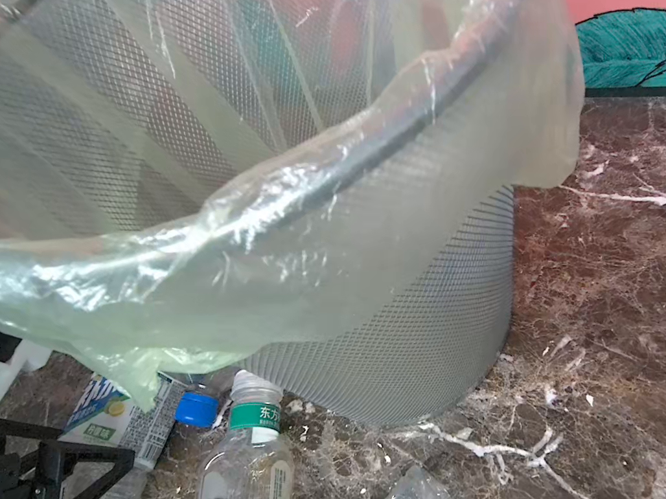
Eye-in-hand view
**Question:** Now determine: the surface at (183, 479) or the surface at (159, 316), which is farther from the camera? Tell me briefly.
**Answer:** The surface at (183, 479), by depth.

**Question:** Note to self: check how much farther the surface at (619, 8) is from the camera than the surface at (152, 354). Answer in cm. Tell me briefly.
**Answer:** About 22.5 centimeters.

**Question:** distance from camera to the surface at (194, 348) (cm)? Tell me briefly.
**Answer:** Estimated at 14.4 centimeters.

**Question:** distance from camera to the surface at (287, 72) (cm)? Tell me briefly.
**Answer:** 35.1 centimeters from the camera.

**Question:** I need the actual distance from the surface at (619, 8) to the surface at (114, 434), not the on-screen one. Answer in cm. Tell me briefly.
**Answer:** Approximately 59.9 centimeters.

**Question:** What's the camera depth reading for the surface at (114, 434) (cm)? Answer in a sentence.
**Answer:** Its depth is about 39.7 centimeters.

